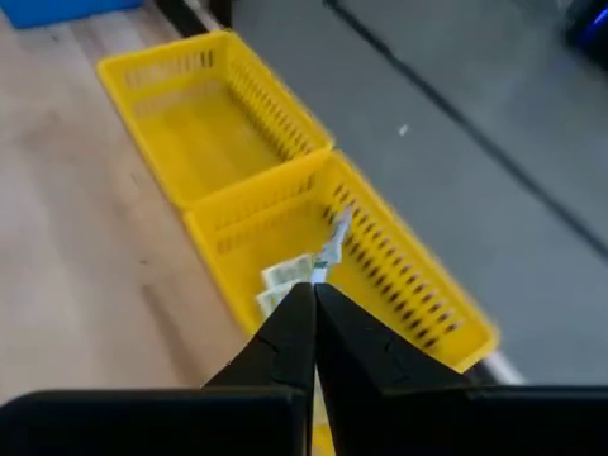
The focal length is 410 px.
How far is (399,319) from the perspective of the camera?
270 millimetres

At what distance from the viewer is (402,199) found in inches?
58.24

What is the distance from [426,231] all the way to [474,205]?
0.238 m

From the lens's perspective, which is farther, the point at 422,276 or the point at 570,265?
the point at 570,265

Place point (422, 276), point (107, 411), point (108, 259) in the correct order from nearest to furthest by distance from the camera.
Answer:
point (107, 411) → point (422, 276) → point (108, 259)

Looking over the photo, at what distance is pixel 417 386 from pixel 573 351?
1469 millimetres

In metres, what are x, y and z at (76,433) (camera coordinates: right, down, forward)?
(-0.020, 0.018, 0.035)

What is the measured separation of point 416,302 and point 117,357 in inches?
7.16

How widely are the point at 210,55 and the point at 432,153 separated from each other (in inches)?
56.22

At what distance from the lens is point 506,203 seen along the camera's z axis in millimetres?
1547

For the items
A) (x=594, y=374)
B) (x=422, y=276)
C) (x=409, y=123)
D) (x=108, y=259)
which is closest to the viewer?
(x=422, y=276)

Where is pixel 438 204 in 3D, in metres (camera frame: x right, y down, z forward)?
(0.477, -0.083, 1.493)

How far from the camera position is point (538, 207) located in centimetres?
156.2

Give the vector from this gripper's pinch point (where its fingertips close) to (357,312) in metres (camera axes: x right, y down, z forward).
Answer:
(0.007, -0.001, -0.024)

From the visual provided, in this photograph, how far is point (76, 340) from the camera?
0.771 ft

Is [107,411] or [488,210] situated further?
[488,210]

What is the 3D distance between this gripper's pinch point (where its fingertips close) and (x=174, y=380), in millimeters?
162

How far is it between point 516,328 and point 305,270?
1.209 metres

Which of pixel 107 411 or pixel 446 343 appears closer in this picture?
pixel 107 411

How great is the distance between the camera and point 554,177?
1658mm

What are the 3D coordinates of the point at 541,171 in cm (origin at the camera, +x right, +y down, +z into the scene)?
(93.3, -22.2, 167.0)

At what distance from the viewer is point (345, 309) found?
0.087 meters

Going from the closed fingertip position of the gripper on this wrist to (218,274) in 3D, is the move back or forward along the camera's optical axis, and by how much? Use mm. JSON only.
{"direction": "forward", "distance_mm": 115}

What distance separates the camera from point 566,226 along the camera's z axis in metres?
1.532

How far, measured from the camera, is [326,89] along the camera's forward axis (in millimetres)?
1758

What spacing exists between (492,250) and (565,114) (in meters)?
0.920

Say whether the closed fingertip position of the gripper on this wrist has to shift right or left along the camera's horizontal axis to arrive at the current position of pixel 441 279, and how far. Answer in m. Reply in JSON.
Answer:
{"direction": "right", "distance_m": 0.073}
